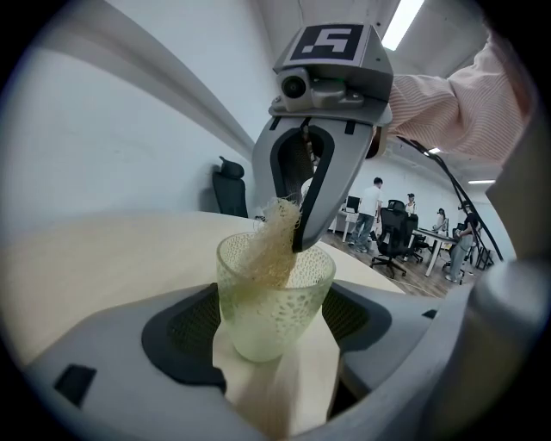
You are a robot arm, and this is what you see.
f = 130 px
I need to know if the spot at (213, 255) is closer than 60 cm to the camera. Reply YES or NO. YES
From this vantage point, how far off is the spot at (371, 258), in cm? Looks like 209.5 cm.
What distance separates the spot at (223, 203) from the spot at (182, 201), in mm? Roughly 310 mm in a straight line.
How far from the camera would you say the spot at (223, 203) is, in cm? Looks like 99.9 cm.
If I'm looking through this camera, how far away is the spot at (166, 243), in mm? It's about 250 mm away.
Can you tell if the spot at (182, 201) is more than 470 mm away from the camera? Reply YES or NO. YES
